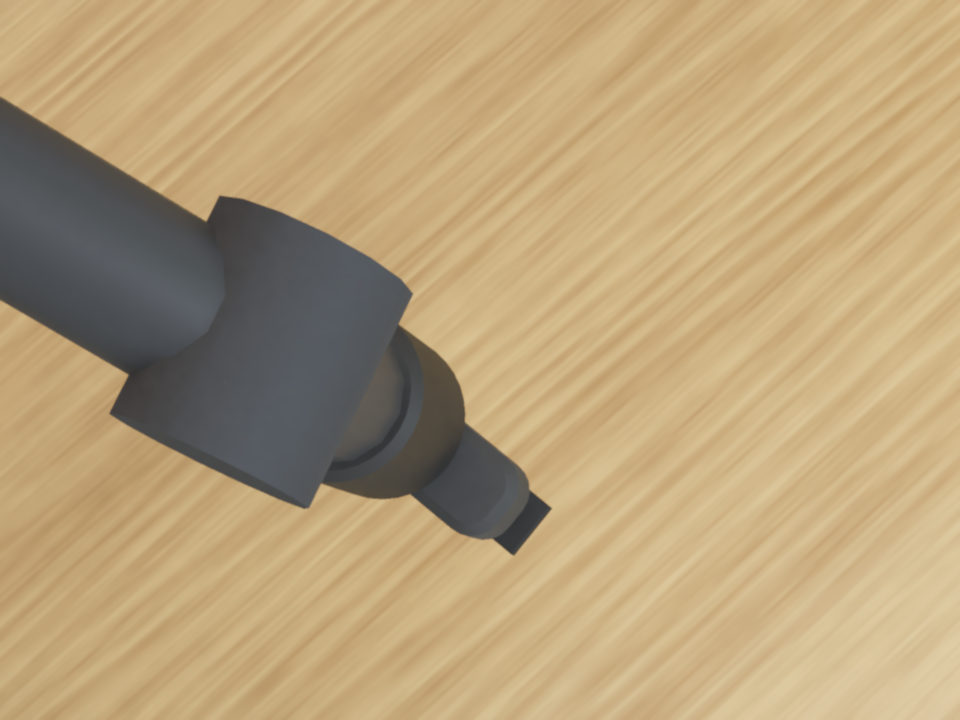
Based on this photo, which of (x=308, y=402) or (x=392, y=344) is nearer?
(x=308, y=402)

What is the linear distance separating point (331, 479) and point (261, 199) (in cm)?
34.0

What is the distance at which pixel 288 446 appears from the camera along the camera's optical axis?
484mm

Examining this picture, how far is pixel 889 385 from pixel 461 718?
22.6 cm

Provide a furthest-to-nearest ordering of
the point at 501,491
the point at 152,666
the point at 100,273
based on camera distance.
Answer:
the point at 152,666 > the point at 501,491 > the point at 100,273

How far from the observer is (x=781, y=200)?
0.893 meters

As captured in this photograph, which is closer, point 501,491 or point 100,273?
point 100,273

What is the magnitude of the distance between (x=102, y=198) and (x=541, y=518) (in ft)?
0.746

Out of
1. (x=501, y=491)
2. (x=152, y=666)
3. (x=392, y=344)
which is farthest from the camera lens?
(x=152, y=666)

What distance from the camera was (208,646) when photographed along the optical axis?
2.827 ft

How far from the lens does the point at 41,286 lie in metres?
0.477

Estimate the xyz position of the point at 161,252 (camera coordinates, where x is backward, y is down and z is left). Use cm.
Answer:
(-48.0, -2.5, 7.3)

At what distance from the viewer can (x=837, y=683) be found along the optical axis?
859mm

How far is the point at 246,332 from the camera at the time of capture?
0.481 m

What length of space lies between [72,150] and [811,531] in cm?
46.6

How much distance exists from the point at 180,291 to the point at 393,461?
113mm

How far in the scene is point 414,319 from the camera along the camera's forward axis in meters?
0.885

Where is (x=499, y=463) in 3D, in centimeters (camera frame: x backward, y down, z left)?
(-63.6, 3.1, -0.6)

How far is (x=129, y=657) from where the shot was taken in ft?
2.824

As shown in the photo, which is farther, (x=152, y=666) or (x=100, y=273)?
(x=152, y=666)

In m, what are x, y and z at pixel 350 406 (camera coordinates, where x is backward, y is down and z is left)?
(-0.499, 0.011, 0.031)

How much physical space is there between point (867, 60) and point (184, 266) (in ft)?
1.623

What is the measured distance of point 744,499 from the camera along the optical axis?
87.2 centimetres
